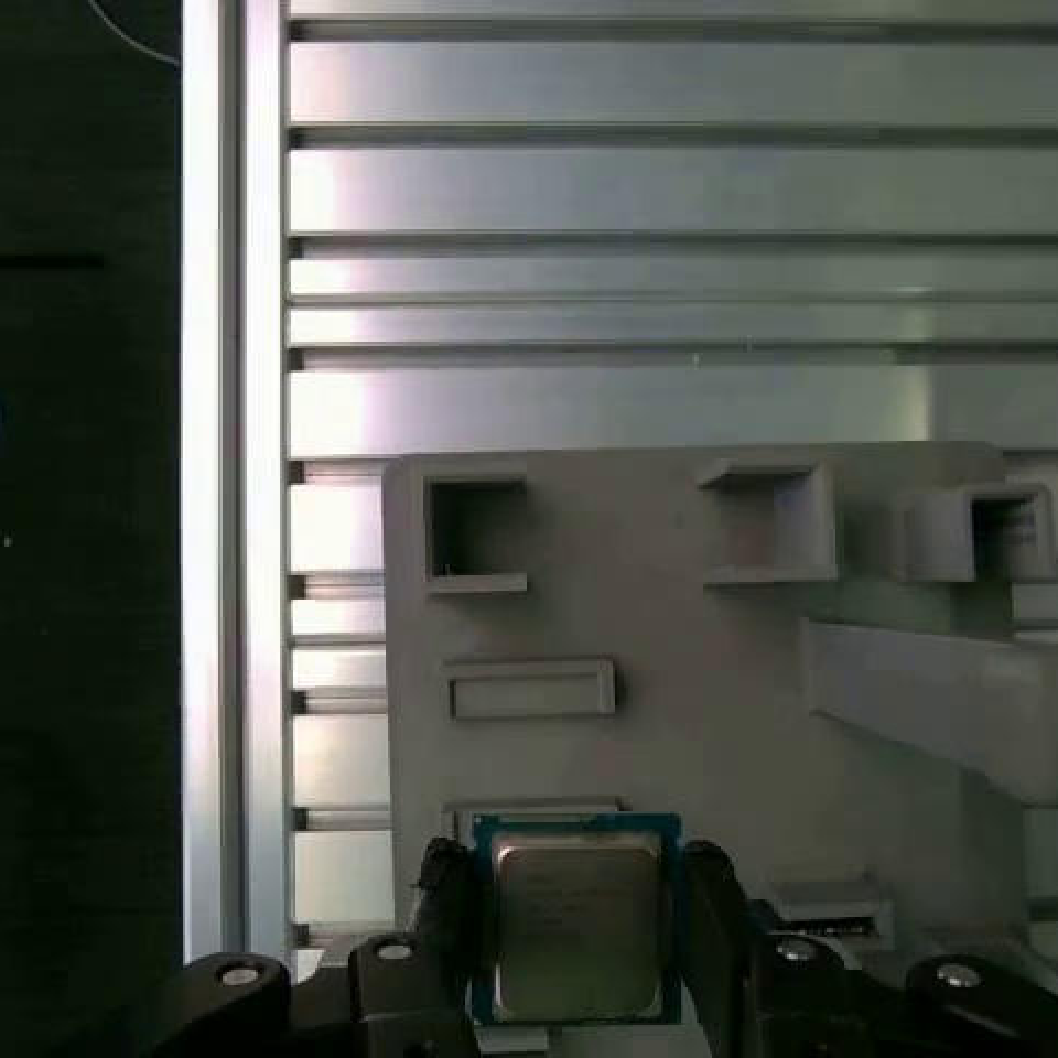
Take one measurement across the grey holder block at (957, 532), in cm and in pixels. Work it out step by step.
Physical size: about 4.9 cm
Opposite edges: (893, 532), (1052, 532)
Size in the image = 1052 - 893 = 159 px
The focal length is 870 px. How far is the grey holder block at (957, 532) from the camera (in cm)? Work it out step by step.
Depth = focal length * physical size / size in the image = 870 * 4.9 / 159 = 26.8 cm
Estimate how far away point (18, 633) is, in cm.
112.5
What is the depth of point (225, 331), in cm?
30.5
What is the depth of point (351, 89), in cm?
31.0
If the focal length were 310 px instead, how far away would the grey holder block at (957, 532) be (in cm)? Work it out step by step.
Depth = focal length * physical size / size in the image = 310 * 4.9 / 159 = 9.6 cm
